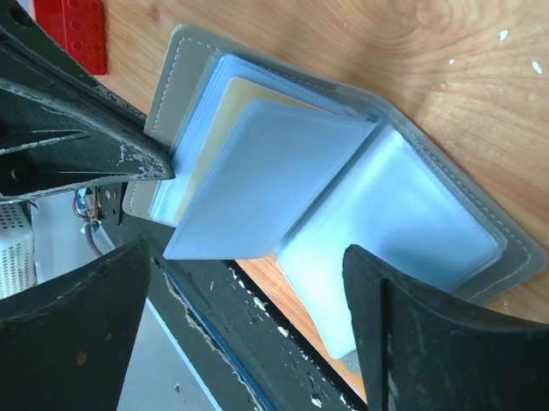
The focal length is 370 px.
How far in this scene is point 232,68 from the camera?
0.12 m

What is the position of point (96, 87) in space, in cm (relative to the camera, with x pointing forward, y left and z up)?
(14.1, 7.0, 4.6)

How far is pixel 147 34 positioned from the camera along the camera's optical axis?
27.0 cm

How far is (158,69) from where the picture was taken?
0.27m

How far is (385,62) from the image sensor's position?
0.472 ft

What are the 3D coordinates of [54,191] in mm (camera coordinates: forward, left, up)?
(159, 98, 6)

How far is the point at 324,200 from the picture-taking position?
160mm

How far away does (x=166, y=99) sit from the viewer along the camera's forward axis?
12.7cm

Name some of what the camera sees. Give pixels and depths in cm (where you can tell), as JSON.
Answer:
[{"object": "red block", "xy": [75, 29], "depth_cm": 30.3}, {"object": "raised clear sleeves", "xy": [269, 180]}]

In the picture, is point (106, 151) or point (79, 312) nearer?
point (79, 312)

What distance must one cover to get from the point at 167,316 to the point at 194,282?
6.4 centimetres

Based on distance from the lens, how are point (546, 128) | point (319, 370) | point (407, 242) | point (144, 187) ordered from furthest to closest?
point (319, 370) → point (144, 187) → point (407, 242) → point (546, 128)

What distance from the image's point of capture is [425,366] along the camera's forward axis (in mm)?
77

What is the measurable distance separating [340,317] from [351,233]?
4.1 cm

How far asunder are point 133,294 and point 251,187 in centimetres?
5.7

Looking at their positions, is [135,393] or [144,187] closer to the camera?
[144,187]

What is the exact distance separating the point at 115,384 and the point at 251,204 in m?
0.08

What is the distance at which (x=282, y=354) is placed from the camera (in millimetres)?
225
